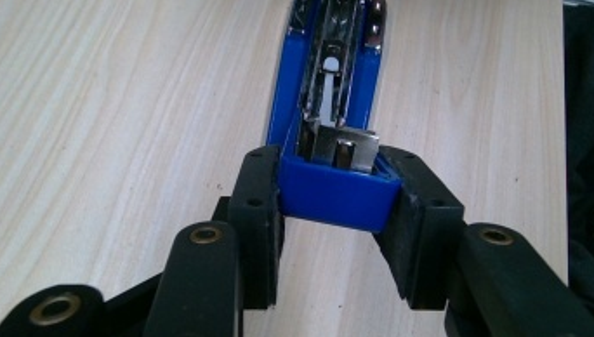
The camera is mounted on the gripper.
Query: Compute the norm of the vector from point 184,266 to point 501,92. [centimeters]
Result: Around 22.0 centimeters.
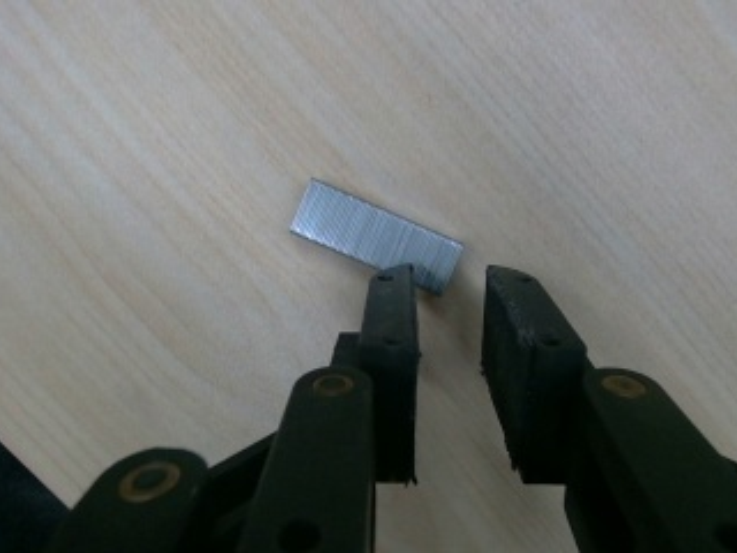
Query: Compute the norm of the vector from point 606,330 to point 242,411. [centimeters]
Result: Around 8.9 centimeters.
